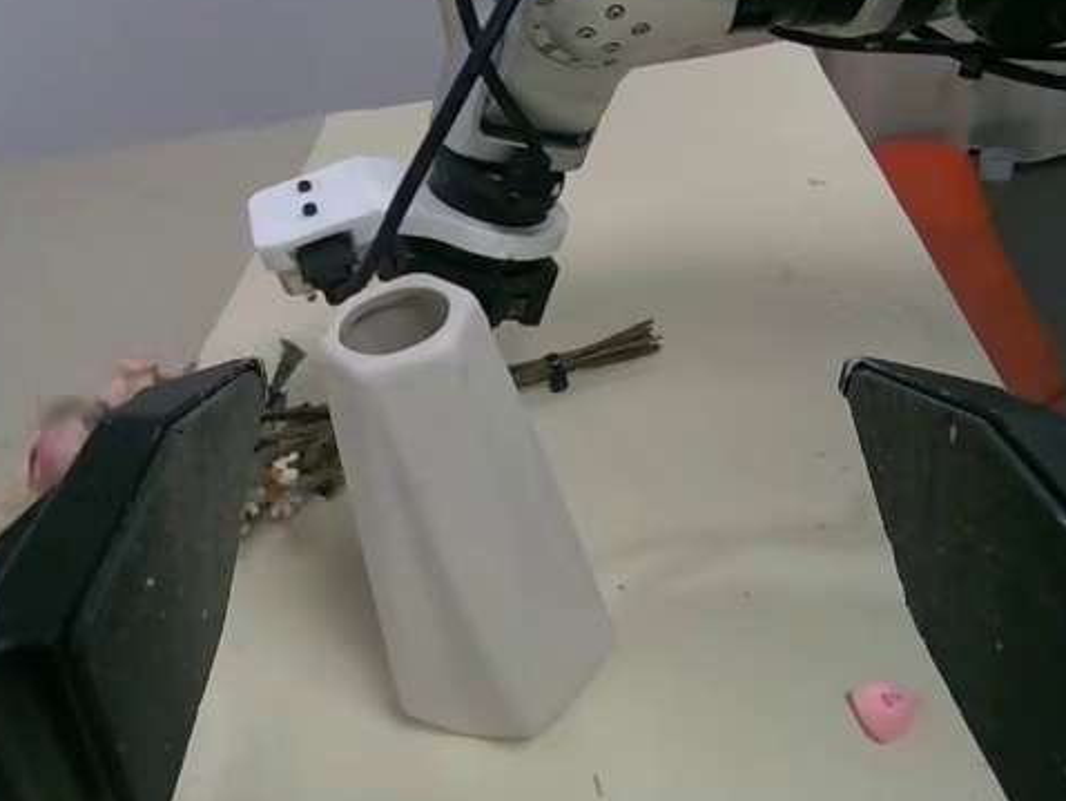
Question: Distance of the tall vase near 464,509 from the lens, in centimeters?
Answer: 25.4 cm

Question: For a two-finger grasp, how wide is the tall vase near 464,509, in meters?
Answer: 0.064 m

